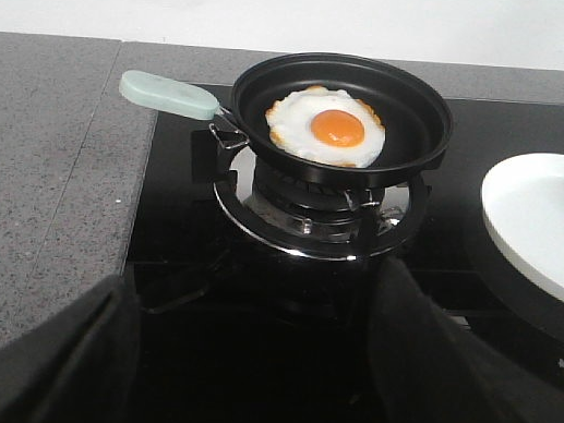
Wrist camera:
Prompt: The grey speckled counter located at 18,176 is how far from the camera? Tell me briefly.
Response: 437 mm.

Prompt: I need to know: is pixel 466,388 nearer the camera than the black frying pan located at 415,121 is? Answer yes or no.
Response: yes

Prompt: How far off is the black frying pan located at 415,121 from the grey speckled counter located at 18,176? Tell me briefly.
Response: approx 325 mm

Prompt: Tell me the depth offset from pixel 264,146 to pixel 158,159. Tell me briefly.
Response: Just about 120 mm.

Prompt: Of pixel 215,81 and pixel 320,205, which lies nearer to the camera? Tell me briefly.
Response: The closer one is pixel 320,205.

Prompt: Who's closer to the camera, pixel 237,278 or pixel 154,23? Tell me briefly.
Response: Pixel 237,278, I think.

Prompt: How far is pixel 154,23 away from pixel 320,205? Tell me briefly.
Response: Somewhere around 368 mm.

